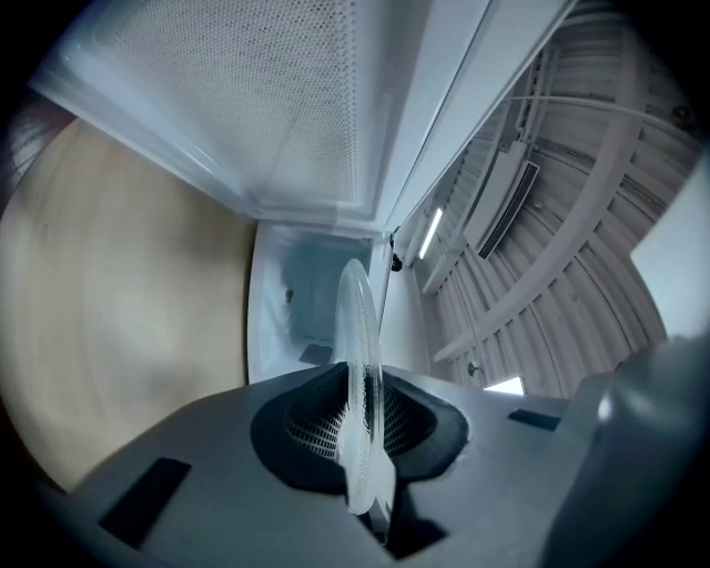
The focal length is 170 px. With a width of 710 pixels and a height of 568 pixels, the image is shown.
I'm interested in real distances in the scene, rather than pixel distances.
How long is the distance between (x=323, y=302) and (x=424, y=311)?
3704 millimetres

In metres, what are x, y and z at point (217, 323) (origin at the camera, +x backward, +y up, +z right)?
(-0.217, -0.061, -0.217)

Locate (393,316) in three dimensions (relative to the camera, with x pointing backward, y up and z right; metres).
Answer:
(-3.603, -0.705, 0.822)

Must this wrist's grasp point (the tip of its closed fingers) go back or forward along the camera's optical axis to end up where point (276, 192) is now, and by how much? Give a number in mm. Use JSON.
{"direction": "forward", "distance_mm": 66}

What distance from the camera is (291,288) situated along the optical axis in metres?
0.41

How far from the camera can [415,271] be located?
14.970 feet

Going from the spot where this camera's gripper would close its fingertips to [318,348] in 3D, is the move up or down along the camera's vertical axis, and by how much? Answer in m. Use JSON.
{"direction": "down", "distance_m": 0.123}

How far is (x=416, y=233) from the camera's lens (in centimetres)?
422.2

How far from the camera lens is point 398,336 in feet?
10.78

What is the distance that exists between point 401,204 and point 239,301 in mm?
302

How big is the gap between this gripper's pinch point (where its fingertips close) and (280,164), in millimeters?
181

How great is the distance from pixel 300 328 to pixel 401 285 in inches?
156.66

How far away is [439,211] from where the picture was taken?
117.37 inches

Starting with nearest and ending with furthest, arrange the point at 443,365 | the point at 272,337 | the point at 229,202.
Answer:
the point at 229,202 < the point at 272,337 < the point at 443,365

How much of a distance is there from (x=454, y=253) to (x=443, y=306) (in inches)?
48.80

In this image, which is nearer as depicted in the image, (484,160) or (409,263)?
(484,160)

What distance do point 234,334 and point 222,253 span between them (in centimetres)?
14.8

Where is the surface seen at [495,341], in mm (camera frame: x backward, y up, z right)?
(-1919, -806, 1988)

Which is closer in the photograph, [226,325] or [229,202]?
[229,202]

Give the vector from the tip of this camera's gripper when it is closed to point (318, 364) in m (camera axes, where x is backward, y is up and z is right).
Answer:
(-0.247, -0.129, -0.092)

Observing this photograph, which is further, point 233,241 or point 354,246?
point 354,246

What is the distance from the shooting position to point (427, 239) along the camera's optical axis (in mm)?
3484

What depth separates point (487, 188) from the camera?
191.2cm

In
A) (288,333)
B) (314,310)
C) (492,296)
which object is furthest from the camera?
(492,296)

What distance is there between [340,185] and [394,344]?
3373 mm

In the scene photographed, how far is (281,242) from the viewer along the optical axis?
0.31 meters

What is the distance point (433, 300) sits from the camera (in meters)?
3.98
